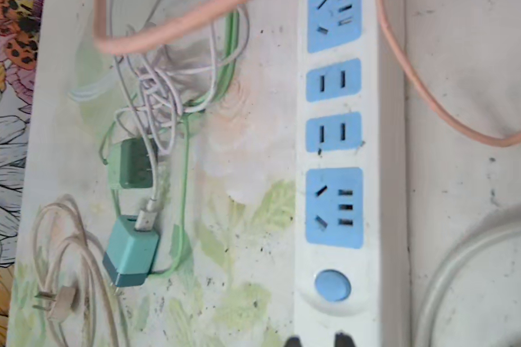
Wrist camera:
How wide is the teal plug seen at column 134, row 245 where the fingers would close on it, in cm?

4.1

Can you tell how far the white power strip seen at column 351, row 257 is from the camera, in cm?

17.1

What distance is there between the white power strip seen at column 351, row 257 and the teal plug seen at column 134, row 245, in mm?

221

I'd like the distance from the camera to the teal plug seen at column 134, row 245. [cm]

31.2

